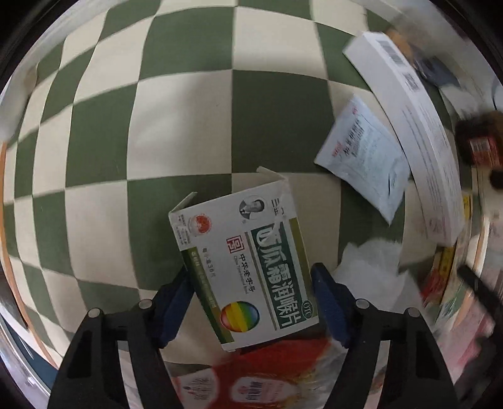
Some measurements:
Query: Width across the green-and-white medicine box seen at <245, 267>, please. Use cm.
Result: The real width of the green-and-white medicine box seen at <245, 267> is roughly 6.2 cm.
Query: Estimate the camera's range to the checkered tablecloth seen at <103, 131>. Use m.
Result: Seen from the camera, the checkered tablecloth seen at <103, 131> lies at a depth of 0.104 m.
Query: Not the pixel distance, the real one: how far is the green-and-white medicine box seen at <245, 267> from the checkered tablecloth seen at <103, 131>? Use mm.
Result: Between the green-and-white medicine box seen at <245, 267> and the checkered tablecloth seen at <103, 131>, the distance is 142 mm.
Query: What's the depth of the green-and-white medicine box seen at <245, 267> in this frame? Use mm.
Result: From where the picture was taken, the green-and-white medicine box seen at <245, 267> is about 97 mm away.
